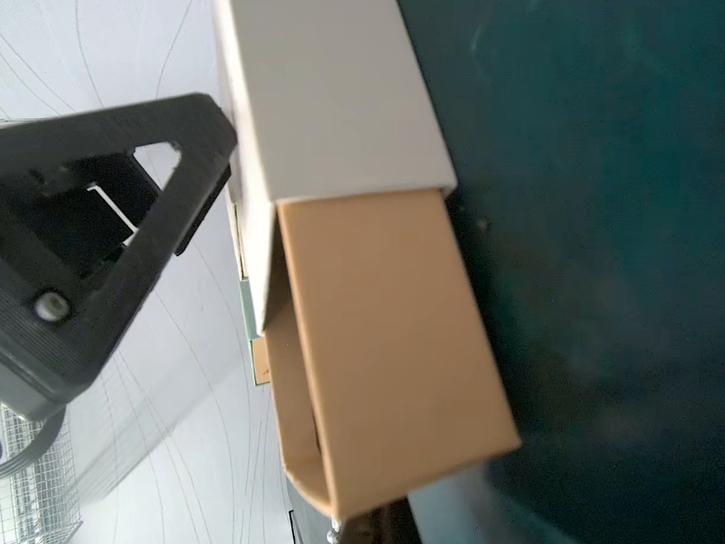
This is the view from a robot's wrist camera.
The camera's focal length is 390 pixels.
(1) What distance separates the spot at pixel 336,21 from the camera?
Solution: 3.0 in
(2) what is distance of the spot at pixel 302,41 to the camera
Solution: 2.9 in
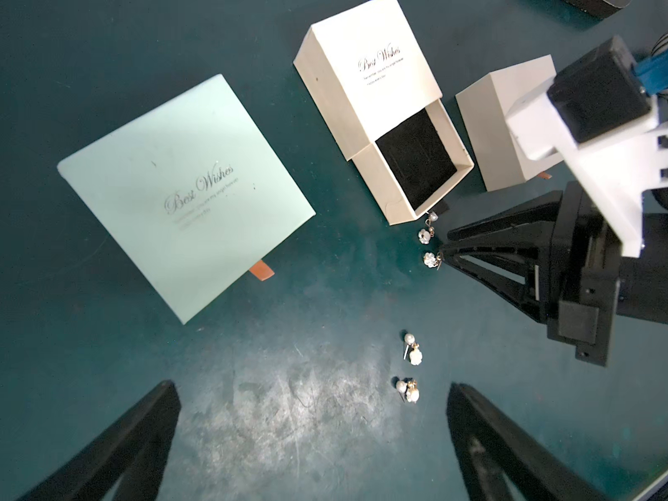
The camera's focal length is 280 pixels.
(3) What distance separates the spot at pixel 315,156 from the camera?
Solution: 8.1 in
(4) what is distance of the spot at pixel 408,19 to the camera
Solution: 9.8 in
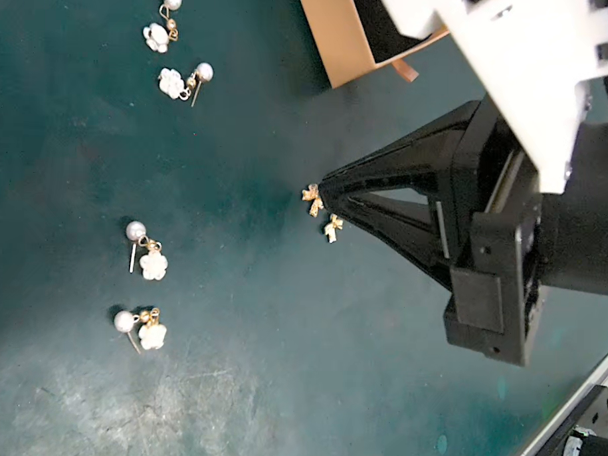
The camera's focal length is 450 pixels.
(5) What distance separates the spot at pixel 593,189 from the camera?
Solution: 6.5 in
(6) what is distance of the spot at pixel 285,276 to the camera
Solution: 8.9 in
